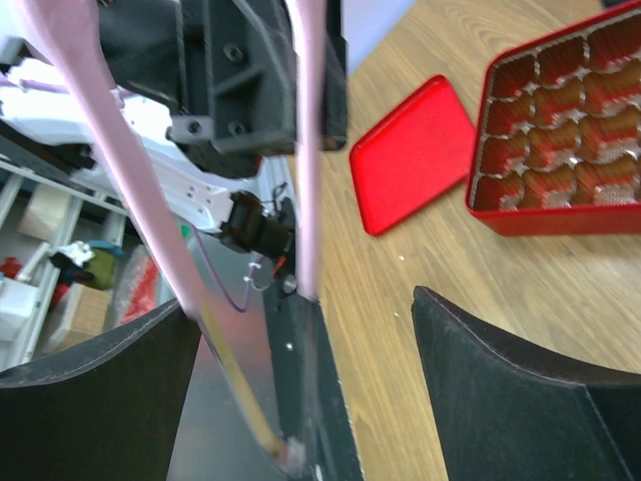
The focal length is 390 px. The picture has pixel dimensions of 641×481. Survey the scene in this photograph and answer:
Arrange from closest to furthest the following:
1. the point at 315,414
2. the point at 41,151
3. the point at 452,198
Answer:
the point at 41,151 → the point at 452,198 → the point at 315,414

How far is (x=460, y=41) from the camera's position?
1.802 feet

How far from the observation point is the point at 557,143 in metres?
0.36

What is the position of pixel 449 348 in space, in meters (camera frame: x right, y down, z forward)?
(0.035, 0.029, 0.108)

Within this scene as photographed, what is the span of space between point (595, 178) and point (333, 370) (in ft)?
1.18

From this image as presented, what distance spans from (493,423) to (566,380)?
0.03 m

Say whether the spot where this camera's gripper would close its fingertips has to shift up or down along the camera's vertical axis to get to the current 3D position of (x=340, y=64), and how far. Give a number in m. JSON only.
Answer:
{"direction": "up", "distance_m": 0.068}

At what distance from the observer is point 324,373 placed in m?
0.52

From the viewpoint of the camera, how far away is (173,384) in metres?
0.12

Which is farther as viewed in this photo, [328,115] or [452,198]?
[452,198]

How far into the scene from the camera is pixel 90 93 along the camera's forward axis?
0.09 metres

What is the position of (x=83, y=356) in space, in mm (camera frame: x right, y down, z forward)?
(-52, 24, 84)

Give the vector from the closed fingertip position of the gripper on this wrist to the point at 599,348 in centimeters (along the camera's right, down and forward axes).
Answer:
(22.6, 6.5, 16.1)

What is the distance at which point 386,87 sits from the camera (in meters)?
0.64

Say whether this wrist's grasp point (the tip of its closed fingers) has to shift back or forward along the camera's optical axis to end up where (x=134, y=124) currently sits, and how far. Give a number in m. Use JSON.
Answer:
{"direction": "forward", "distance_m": 0.181}

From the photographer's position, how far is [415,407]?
40.9cm

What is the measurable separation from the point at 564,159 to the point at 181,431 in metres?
0.76

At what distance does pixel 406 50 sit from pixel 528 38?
0.21 meters

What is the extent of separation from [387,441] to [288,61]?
1.358 ft

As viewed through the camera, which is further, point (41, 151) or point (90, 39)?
point (41, 151)

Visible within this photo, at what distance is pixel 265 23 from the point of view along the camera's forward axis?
12.2 centimetres

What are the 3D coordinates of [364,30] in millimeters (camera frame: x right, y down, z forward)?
(76, -395, 728)

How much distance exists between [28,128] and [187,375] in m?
0.35

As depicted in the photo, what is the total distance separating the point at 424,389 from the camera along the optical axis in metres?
0.41

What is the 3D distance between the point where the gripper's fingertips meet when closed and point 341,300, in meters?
0.40

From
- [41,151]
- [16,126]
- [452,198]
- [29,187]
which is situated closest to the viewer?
[16,126]

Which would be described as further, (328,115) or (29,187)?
(29,187)
